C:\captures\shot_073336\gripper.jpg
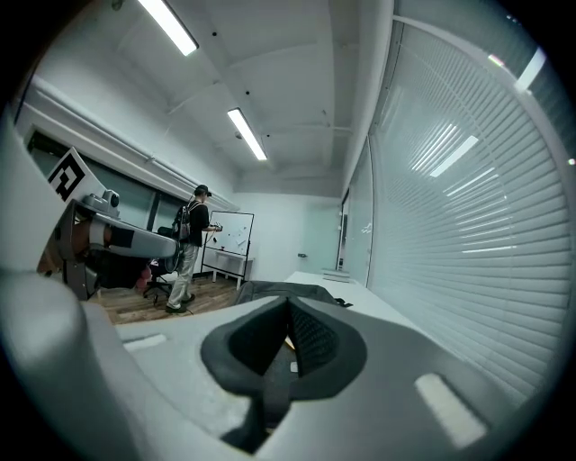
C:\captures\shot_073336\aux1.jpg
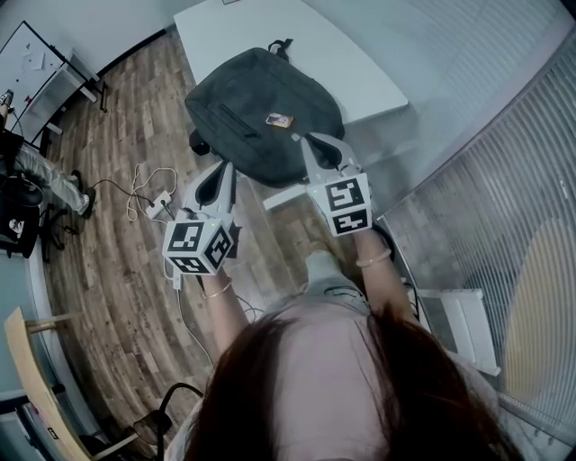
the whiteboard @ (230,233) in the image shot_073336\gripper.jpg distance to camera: 9.6 ft.
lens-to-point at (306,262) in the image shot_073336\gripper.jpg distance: 10.1 ft.
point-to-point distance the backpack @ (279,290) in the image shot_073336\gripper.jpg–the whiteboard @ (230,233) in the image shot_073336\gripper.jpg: 9.2 ft.
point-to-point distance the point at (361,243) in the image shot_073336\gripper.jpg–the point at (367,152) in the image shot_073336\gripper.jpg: 3.3 ft.
